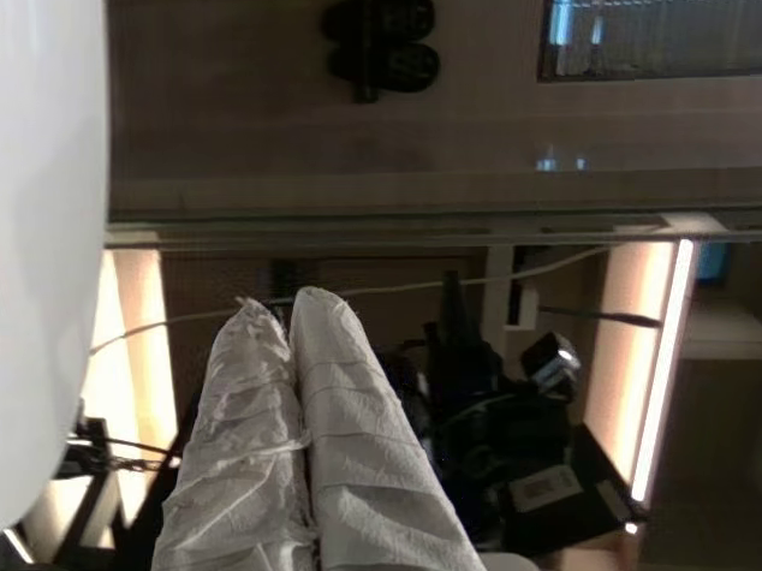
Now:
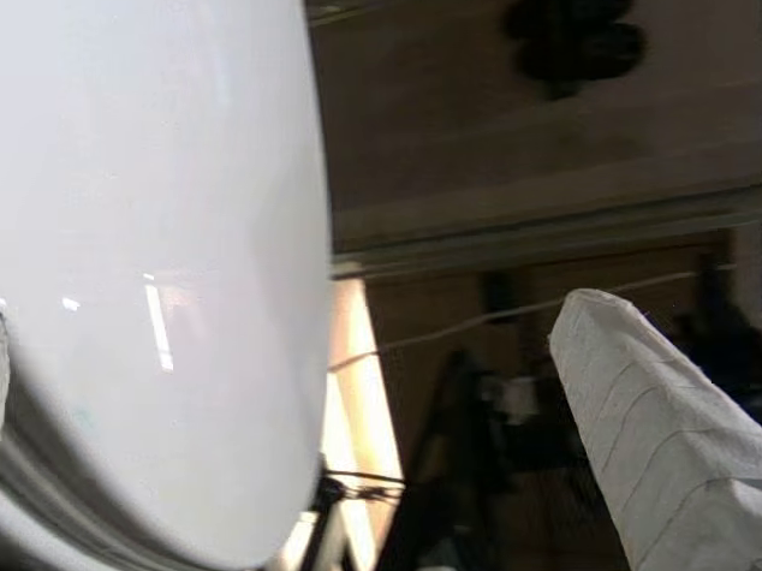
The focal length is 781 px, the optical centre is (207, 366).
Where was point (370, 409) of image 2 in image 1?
[156, 379]
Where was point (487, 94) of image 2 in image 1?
[299, 87]
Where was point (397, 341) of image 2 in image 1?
[186, 315]
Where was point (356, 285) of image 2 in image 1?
[154, 255]
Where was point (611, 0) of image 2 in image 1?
[416, 21]
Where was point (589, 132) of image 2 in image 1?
[384, 140]
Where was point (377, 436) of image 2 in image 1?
[161, 407]
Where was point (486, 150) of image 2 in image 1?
[292, 141]
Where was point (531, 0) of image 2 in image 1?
[348, 5]
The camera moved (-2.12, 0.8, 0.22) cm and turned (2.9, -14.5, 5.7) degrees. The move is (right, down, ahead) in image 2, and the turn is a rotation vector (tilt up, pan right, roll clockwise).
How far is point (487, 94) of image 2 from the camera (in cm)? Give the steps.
In image 1: (299, 87)
Lens distortion: small
With the camera's turn undone = (299, 87) rotated by (-2.9, 14.5, -5.7) degrees = (478, 98)
Parallax in x = 478 - 487 = -9 px, too small to triangulate
Depth: about 147.2 cm
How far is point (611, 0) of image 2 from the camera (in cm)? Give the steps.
In image 1: (416, 21)
Lens distortion: small
With the camera's turn undone = (416, 21) rotated by (-2.9, 14.5, -5.7) degrees = (602, 5)
Parallax in x = 602 - 611 = -9 px, too small to triangulate
Depth: about 132.8 cm
